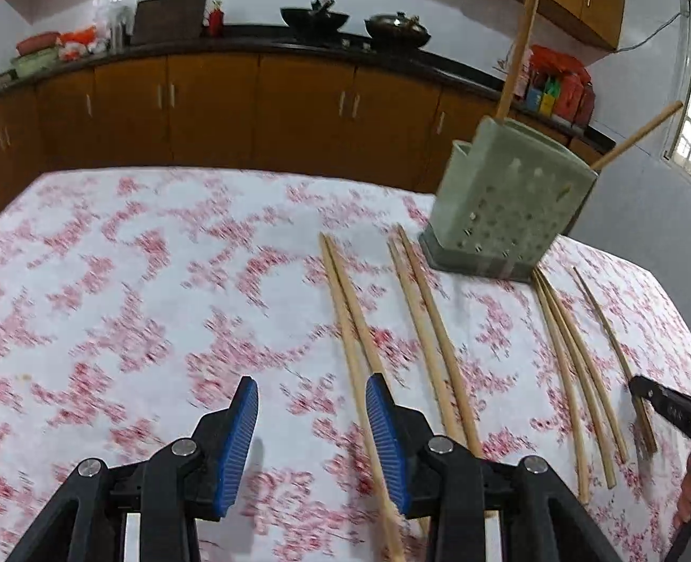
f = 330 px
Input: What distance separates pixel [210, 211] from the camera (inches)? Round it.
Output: 11 inches
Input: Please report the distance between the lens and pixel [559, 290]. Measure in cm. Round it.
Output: 33 centimetres
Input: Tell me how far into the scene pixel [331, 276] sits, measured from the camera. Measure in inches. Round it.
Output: 10 inches
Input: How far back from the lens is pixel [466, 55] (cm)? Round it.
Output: 152 centimetres
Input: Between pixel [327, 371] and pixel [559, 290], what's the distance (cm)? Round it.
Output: 30 centimetres
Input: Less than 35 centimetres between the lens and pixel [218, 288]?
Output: yes
